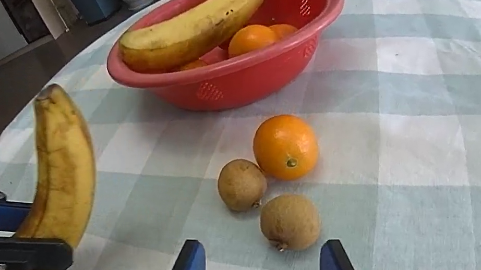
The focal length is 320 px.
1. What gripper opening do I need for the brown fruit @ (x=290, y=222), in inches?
About 1.1 in.
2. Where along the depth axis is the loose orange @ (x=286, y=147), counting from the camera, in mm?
About 165 mm.
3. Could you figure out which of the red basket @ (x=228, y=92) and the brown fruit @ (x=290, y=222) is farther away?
The red basket.
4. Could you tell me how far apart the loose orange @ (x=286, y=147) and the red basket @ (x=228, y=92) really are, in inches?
About 2.6 in.
